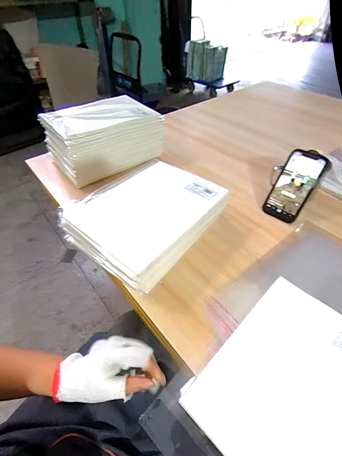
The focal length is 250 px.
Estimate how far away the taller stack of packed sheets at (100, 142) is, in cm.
69.4
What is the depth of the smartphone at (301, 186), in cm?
54.5
